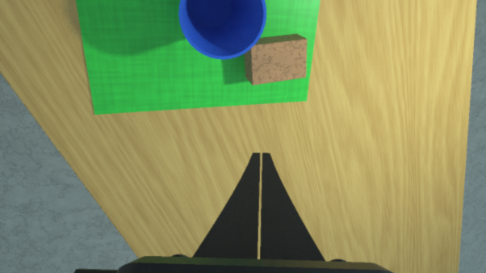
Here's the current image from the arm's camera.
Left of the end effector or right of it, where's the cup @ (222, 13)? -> left
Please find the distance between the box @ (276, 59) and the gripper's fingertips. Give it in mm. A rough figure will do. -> 276
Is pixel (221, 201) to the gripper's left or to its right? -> left
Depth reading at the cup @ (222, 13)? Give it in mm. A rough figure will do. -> 375
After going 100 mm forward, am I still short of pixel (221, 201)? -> Yes.
